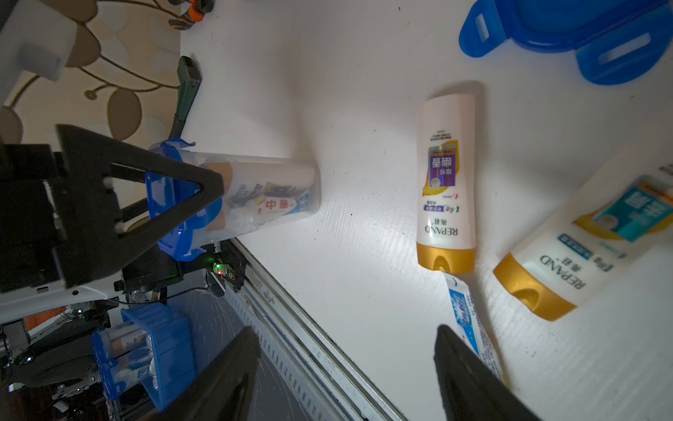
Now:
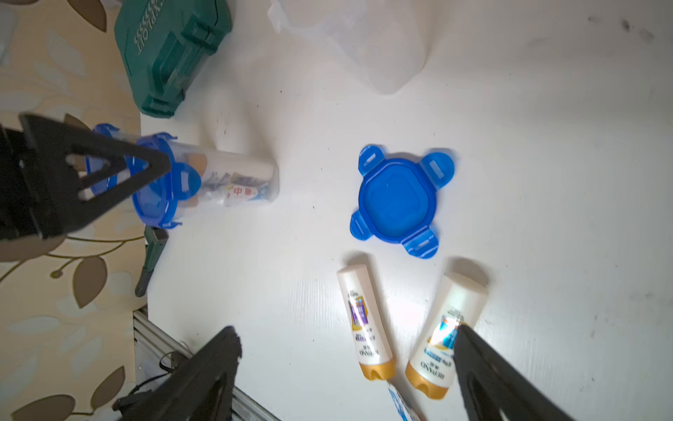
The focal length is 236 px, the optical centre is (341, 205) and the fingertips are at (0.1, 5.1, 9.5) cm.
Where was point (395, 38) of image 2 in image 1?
out of view
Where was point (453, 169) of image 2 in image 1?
out of view
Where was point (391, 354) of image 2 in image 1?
[475, 244]
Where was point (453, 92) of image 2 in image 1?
out of view
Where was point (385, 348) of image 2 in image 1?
[470, 232]
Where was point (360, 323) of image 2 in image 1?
[441, 184]
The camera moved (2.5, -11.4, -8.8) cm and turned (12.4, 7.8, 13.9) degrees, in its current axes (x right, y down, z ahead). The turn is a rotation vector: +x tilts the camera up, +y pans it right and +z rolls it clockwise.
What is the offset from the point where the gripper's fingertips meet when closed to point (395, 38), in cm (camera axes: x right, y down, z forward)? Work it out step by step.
Match in image 1: out of view, so can't triangulate
Estimated depth ≈ 19.2 cm
Right of the camera ≈ 4.4 cm
Down from the camera ≈ -12.7 cm
Offset = (right, down, depth) - fingertips = (4.4, -12.7, 19.2) - (0.1, 5.1, 9.5) = (4.3, -17.8, 9.7) cm
Between the fingers? no
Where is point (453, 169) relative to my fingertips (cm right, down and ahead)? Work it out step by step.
Match in image 1: out of view, so can't triangulate
Estimated depth ≈ 22.2 cm
Right of the camera ≈ 10.4 cm
Down from the camera ≈ -3.1 cm
Offset = (right, down, depth) - fingertips = (10.4, -3.1, 22.2) - (0.1, 5.1, 9.5) = (10.3, -8.2, 12.7) cm
Between the fingers? no
